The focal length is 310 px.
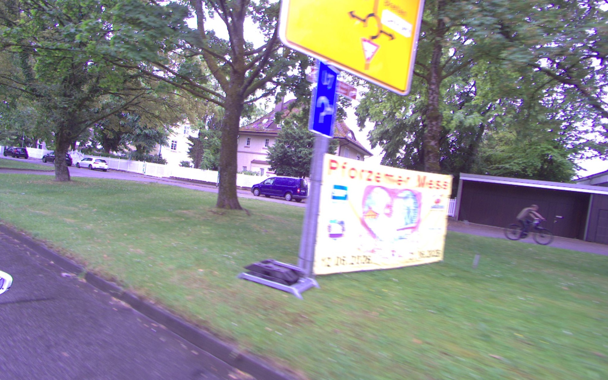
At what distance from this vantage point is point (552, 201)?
21781 millimetres

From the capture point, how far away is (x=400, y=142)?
90.5 feet

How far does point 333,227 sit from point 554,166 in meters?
27.8

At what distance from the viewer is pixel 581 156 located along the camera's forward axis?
89.7 feet

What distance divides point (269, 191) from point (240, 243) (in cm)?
1785

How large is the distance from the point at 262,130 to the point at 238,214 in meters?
30.6

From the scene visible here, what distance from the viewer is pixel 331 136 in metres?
4.49

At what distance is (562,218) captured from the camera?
21.5 metres

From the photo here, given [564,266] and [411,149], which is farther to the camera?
[411,149]

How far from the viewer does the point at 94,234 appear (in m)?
6.40

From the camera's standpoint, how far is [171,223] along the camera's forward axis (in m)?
8.35

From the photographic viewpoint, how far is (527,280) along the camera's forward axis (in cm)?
591

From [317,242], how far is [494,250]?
271 inches

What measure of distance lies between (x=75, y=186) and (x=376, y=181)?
1597 centimetres

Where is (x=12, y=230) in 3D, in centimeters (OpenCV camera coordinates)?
(-586, 61, 624)

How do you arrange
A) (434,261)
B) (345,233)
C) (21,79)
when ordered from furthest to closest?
(21,79), (434,261), (345,233)

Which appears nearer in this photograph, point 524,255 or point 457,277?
point 457,277

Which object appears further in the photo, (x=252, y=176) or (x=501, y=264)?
(x=252, y=176)

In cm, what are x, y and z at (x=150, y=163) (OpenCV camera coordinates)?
(-1955, -422, 3939)

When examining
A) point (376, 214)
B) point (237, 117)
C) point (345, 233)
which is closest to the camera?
point (345, 233)

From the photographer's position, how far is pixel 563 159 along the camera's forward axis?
78.8 ft

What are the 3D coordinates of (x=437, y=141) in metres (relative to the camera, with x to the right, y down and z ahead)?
(4.81, -2.00, 11.35)

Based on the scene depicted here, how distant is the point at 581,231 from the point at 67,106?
3102cm
